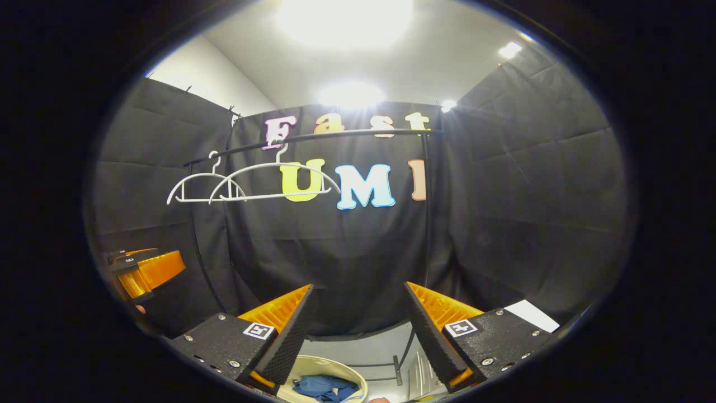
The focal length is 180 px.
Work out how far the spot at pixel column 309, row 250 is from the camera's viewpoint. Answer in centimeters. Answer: approximately 91.9 cm
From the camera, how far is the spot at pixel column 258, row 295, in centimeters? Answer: approximately 85.2 cm
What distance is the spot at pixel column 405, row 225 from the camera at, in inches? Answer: approximately 41.3 in
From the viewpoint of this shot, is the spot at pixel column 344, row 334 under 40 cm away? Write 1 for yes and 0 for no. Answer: 0
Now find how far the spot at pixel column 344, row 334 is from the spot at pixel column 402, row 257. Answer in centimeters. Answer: approximately 78.8 cm
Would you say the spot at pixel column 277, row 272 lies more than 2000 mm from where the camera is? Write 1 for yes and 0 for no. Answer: 0
